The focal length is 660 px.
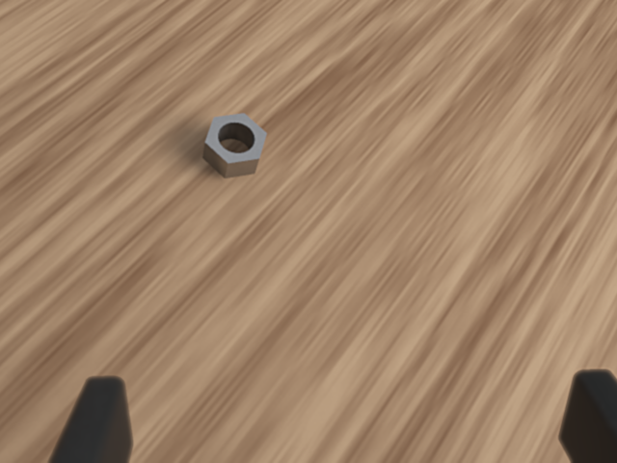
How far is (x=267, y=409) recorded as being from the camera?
0.541 feet

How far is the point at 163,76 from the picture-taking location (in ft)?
0.67

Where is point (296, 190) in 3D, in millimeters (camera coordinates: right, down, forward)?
(-4, -12, 196)

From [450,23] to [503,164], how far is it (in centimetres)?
6.0

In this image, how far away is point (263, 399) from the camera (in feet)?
0.54

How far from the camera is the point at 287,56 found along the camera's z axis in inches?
8.63

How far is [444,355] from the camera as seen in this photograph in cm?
18.3

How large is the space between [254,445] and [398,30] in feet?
0.50

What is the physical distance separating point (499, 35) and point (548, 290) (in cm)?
10.1

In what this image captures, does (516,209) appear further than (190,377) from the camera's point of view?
Yes

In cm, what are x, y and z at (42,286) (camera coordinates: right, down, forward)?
(-6.7, 1.4, 16.6)

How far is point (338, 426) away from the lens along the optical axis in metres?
0.17

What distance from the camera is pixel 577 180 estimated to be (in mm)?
223

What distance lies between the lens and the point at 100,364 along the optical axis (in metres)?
0.16

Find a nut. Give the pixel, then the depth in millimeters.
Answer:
(238, 132), 196 millimeters

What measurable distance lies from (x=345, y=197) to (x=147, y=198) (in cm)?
5.8
